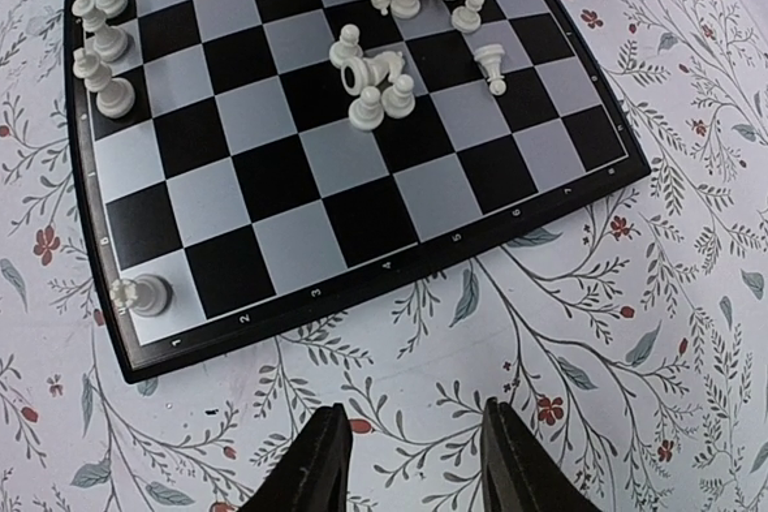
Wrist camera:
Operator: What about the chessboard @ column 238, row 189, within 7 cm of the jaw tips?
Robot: No
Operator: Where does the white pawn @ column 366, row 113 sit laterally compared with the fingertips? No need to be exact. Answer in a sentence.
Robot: With respect to the gripper tips, the lateral displacement of the white pawn @ column 366, row 113 is 2 cm left.
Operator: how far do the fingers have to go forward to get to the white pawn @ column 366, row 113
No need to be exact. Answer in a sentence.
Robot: The axial distance from the jaws to the white pawn @ column 366, row 113 is 13 cm.
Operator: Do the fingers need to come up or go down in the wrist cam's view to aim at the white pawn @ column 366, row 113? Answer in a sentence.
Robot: Going by the hand-eye camera, the hand must shift toward the white pawn @ column 366, row 113 up.
